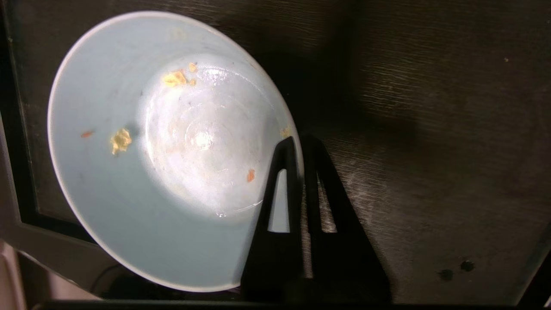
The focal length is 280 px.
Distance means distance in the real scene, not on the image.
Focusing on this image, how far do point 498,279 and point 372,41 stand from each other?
15.7 centimetres

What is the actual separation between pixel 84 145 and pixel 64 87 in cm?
3.1

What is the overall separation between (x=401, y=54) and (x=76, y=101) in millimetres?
165

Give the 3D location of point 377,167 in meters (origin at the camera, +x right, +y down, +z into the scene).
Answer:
(0.060, 0.006, 0.165)

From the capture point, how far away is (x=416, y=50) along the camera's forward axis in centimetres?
14.2

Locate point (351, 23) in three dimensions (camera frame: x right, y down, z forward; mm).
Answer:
(40, -71, 147)

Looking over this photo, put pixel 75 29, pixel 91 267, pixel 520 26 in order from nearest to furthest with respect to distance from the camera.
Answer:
pixel 520 26
pixel 75 29
pixel 91 267

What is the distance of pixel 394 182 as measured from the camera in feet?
0.54

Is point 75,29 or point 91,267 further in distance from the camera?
point 91,267

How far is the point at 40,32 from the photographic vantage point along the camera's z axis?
18.2cm

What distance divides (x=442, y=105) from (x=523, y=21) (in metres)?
0.05

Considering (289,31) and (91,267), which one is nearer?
(289,31)

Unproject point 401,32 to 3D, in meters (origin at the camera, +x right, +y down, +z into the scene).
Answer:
(0.064, -0.064, 0.142)

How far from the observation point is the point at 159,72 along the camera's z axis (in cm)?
15.5

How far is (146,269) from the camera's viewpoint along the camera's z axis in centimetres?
14.1

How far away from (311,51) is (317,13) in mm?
19

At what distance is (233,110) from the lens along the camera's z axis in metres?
0.16

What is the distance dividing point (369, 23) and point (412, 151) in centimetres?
7.3

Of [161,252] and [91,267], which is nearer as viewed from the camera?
[161,252]

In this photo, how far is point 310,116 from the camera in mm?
167

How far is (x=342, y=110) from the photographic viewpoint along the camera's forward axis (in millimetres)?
161

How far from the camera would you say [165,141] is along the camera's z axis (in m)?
0.17

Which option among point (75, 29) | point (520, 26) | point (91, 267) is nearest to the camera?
point (520, 26)
